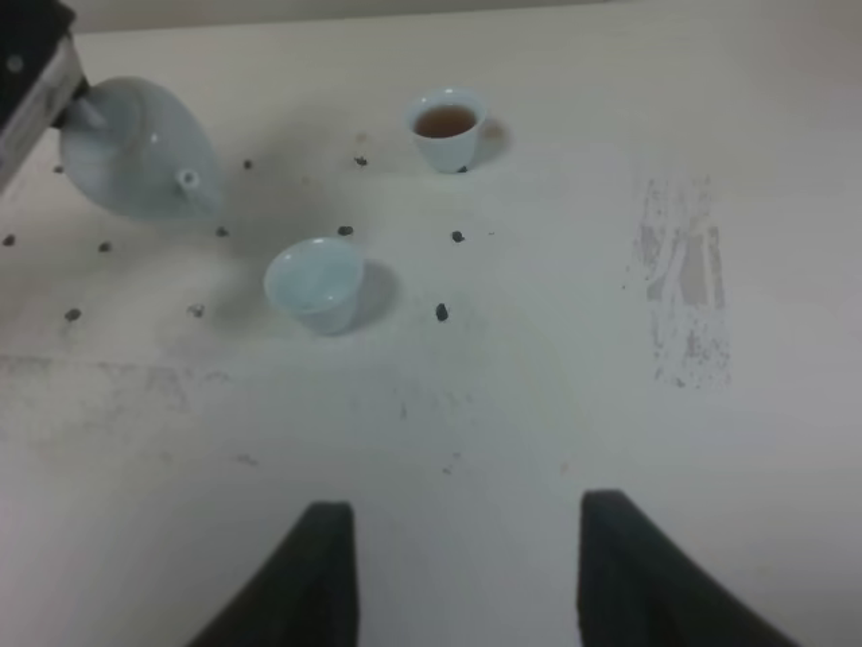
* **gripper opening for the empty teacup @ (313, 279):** 55 millimeters
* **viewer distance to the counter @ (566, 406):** 433 millimeters
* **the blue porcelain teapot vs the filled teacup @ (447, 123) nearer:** The blue porcelain teapot
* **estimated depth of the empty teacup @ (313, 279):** 489 millimeters
